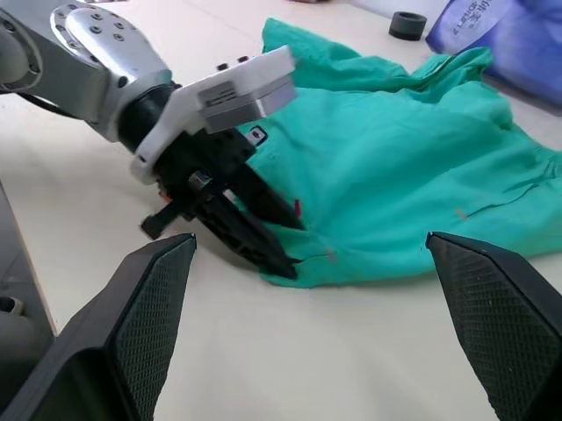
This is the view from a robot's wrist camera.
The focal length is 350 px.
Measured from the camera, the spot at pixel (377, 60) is 404mm away.
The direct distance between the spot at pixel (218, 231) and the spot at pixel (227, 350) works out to 71mm.
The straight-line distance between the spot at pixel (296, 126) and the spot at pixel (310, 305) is 175mm.
